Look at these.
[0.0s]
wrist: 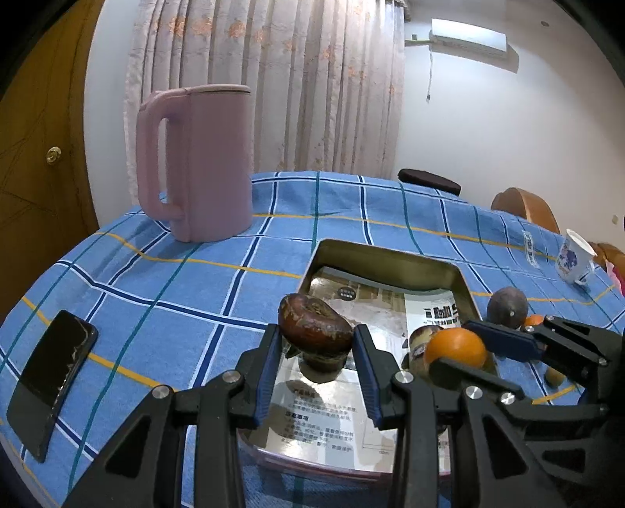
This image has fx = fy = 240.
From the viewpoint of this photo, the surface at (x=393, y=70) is 164.7 centimetres away.
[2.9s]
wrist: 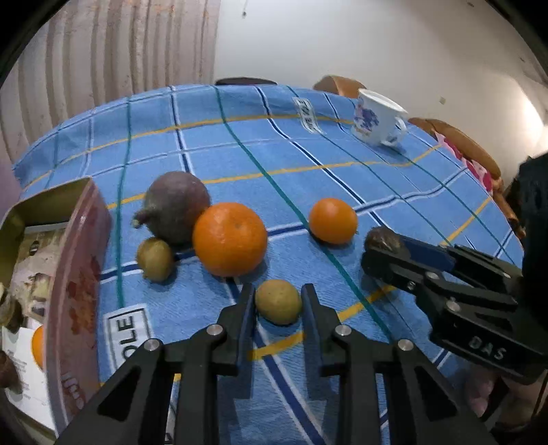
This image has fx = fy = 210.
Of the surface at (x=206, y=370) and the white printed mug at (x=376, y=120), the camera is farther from the white printed mug at (x=376, y=120).
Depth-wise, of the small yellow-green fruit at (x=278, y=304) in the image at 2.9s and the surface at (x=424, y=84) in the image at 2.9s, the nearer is the small yellow-green fruit at (x=278, y=304) in the image at 2.9s.
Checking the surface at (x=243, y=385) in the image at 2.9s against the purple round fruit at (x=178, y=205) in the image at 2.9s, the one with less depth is the surface at (x=243, y=385) in the image at 2.9s.
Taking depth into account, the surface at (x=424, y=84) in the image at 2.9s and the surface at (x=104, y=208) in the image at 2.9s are 313.3 centimetres apart.
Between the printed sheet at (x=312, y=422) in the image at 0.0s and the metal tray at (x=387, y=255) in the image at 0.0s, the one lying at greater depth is the metal tray.
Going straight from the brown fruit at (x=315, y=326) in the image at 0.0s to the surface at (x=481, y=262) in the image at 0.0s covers 34.7 centimetres.
